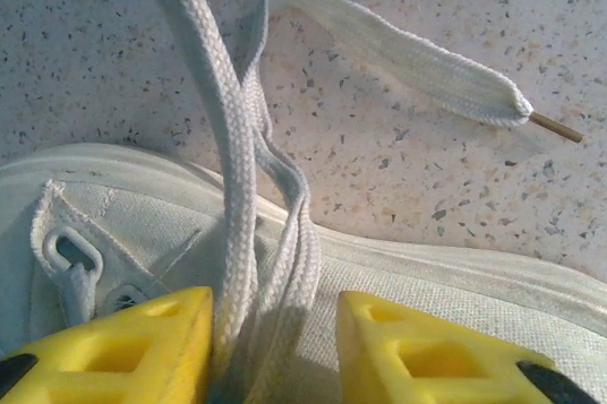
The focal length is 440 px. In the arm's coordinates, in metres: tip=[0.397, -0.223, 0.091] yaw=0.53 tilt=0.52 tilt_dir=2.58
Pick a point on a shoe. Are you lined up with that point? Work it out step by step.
Shoe: at (128, 215)
Spot straight below the gripper: (274, 314)
Error right in the image: about -0.055 m
Error up in the image: about 0.013 m
Image right, in the arm's axes = (cos(yaw), sin(yaw)) = (cos(0.53), sin(0.53)) = (0.863, 0.506)
Image up, in the arm's axes = (-sin(yaw), cos(yaw)) = (-0.506, 0.863)
Move = error right * image right + error up * image up = -0.055 * (0.863, 0.506) + 0.013 * (-0.506, 0.863) = (-0.054, -0.017) m
Target = tip + move = (0.397, -0.223) + (-0.054, -0.017) = (0.343, -0.240) m
Distance to move = sqrt((-0.054)^2 + (-0.017)^2) = 0.057 m
Lined up (within 0.02 m)? 0.057 >= 0.02, so no
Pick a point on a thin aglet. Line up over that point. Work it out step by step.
Thin aglet: at (536, 119)
Spot straight below the gripper: (274, 314)
Error right in the image: about 0.071 m
Error up in the image: about 0.044 m
Image right, in the arm's axes = (cos(yaw), sin(yaw)) = (cos(0.53), sin(0.53)) = (0.863, 0.506)
Image up, in the arm's axes = (-sin(yaw), cos(yaw)) = (-0.506, 0.863)
Move = error right * image right + error up * image up = 0.071 * (0.863, 0.506) + 0.044 * (-0.506, 0.863) = (0.039, 0.074) m
Target = tip + move = (0.397, -0.223) + (0.039, 0.074) = (0.436, -0.149) m
Distance to move = sqrt(0.039^2 + 0.074^2) = 0.084 m
Already lined up (within 0.02 m)? 0.084 >= 0.02, so no
